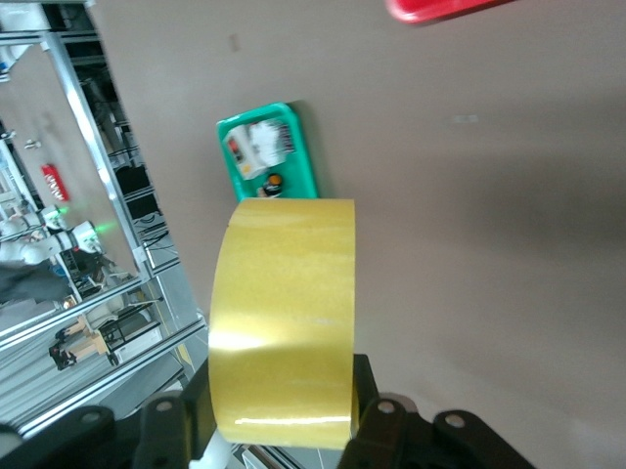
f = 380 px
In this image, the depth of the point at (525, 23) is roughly 389 mm.
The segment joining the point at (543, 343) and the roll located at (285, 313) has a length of 511 mm.
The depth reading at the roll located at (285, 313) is 137 mm.
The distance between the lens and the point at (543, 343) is 514 mm.
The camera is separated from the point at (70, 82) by 1690 mm.
